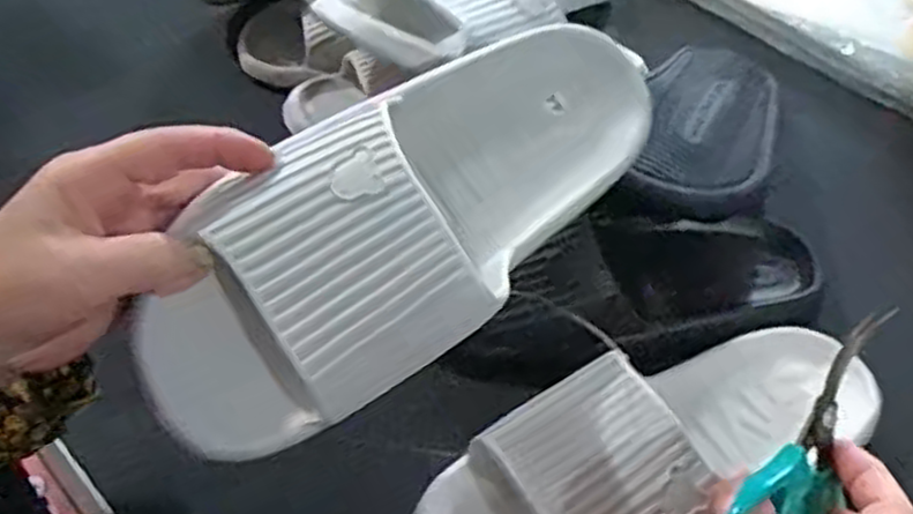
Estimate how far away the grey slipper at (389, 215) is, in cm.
37.5
